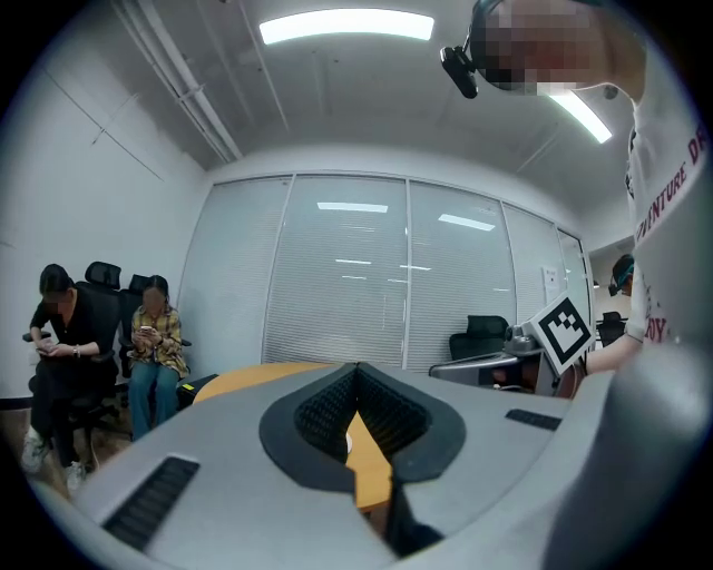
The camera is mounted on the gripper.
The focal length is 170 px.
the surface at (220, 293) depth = 1.26 meters.
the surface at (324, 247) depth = 1.31 meters.
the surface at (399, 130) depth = 1.57 meters.
